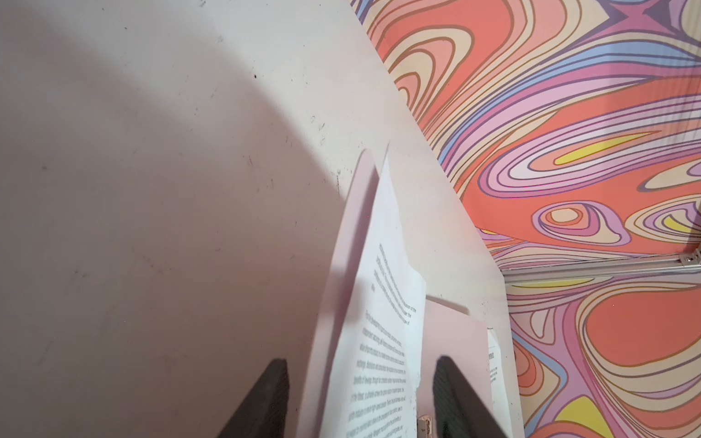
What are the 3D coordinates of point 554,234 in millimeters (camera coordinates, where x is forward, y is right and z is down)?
(746, 502, 33)

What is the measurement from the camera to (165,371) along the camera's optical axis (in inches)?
4.93

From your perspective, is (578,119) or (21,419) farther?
(578,119)

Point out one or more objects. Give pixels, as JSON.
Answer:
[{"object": "folder", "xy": [457, 338]}]

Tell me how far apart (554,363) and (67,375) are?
98.3 centimetres

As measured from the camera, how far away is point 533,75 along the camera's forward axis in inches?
16.55

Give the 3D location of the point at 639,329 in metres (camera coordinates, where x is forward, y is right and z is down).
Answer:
(0.736, 0.697, 0.248)

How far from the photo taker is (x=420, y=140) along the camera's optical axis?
45.1 cm

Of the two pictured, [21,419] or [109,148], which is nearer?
[21,419]

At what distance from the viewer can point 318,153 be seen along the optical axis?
0.769 feet

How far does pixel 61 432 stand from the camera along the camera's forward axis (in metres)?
0.099

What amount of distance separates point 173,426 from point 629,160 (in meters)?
0.720

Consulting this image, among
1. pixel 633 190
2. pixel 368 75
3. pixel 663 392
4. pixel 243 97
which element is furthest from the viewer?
pixel 663 392

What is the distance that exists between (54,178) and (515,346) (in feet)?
3.313

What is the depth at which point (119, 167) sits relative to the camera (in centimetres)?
12.2

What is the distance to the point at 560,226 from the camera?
0.719 metres

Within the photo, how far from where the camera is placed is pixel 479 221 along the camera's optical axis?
73.2 centimetres

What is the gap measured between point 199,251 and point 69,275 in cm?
4.6
